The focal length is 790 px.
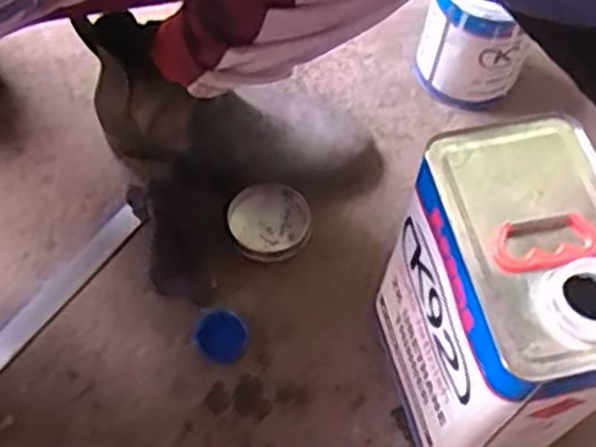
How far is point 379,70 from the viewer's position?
85.5 cm

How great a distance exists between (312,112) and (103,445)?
367 mm

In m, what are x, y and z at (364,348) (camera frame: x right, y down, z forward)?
(0.058, 0.110, 0.700)

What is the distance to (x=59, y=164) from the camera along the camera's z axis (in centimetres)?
79.1

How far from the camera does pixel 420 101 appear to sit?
33.02 inches

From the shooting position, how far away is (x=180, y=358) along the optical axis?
68.5 cm

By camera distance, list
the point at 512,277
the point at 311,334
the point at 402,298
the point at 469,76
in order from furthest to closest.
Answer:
1. the point at 469,76
2. the point at 311,334
3. the point at 402,298
4. the point at 512,277

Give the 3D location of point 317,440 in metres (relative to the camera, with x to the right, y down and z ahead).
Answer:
(0.016, 0.180, 0.654)

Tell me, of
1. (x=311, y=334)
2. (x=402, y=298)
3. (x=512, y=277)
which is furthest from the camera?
(x=311, y=334)

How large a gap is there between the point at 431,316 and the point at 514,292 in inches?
3.81

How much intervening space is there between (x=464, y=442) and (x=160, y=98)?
38.3cm

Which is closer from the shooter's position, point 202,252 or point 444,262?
point 444,262

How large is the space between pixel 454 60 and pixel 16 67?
455 millimetres

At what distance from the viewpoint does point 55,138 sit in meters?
0.805

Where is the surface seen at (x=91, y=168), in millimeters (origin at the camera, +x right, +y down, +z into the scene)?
(-207, -55, 792)

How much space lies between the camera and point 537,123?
0.519 metres

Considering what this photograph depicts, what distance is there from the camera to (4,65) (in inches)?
33.01

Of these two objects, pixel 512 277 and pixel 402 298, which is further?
pixel 402 298

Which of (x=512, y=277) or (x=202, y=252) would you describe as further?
(x=202, y=252)

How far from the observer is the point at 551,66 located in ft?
2.884

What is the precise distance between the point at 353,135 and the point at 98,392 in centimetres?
33.8

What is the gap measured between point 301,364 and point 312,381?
0.059ft

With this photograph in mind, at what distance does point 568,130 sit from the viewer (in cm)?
51.3
